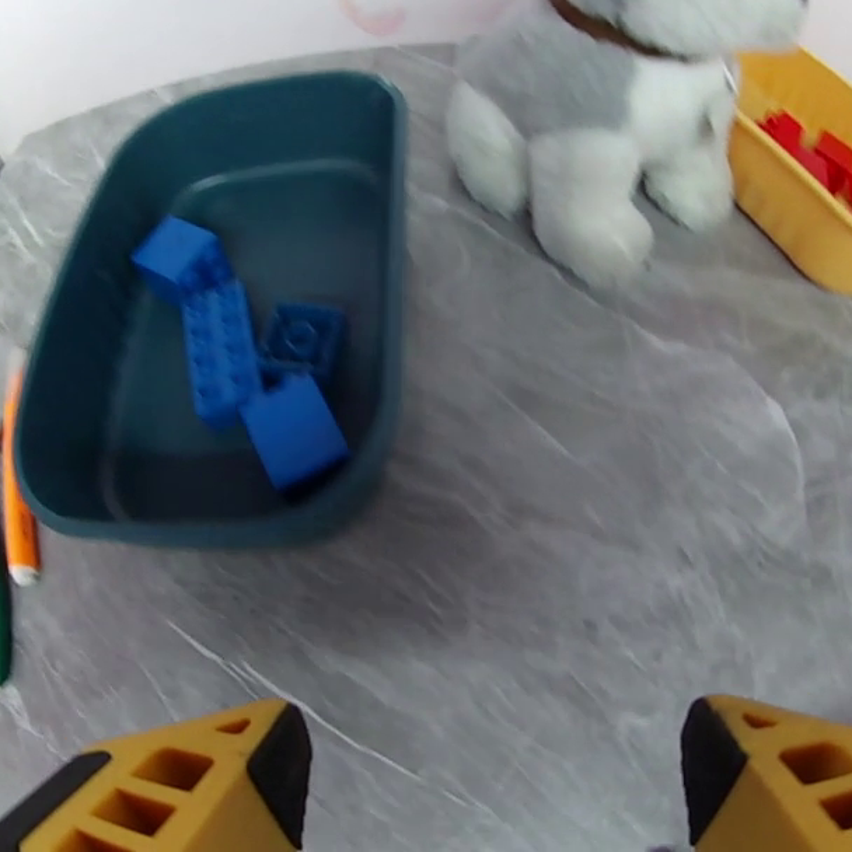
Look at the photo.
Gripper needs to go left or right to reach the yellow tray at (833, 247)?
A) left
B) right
B) right

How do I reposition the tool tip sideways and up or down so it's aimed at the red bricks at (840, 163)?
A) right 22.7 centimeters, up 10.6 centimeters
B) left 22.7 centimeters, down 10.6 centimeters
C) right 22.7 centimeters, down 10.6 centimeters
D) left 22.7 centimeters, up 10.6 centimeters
A) right 22.7 centimeters, up 10.6 centimeters

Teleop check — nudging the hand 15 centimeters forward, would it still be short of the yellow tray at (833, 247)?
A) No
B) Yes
B) Yes

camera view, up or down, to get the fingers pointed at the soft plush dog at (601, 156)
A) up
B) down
A) up

